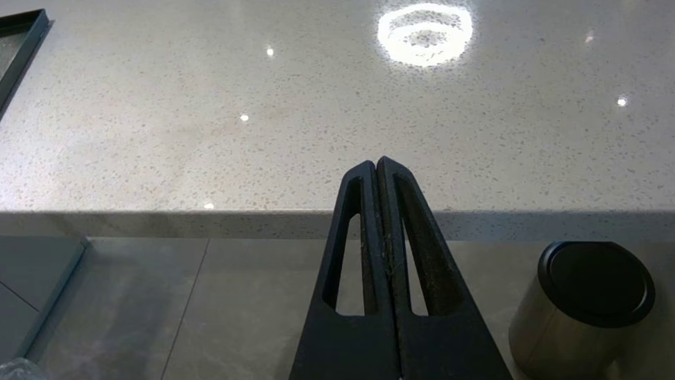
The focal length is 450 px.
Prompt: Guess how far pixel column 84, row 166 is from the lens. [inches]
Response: Close to 16.1 inches.

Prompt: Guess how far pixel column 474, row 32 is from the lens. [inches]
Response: Close to 18.9 inches.

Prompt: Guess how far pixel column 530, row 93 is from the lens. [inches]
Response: Close to 15.8 inches.

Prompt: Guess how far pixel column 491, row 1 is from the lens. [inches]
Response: Close to 20.6 inches.

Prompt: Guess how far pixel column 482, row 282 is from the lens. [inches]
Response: Close to 45.5 inches.

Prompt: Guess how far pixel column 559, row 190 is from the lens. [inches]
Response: Close to 12.8 inches.

